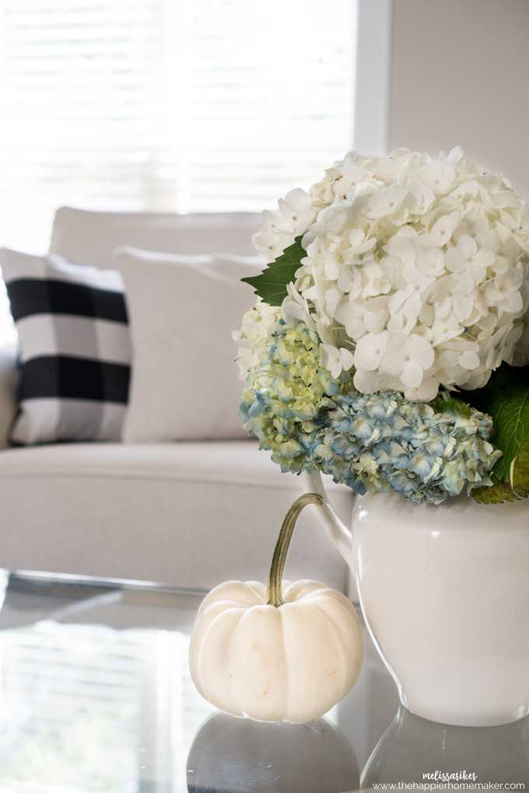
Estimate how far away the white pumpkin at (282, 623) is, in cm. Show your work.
Endpoints: (305, 494), (305, 723)
Actual size ≈ 13.4 cm
Size in pixels = 723 - 494 = 229 px
Focal length ≈ 2040 px
Depth = focal length × actual size / size in pixels = 2040 × 13.4 / 229 = 119.4 cm
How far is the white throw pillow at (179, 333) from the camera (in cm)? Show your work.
Endpoints: (188, 256), (188, 441)
Actual size ≈ 23.3 cm
Size in pixels = 441 - 256 = 185 px
Depth = focal length × actual size / size in pixels = 2040 × 23.3 / 185 = 256.9 cm
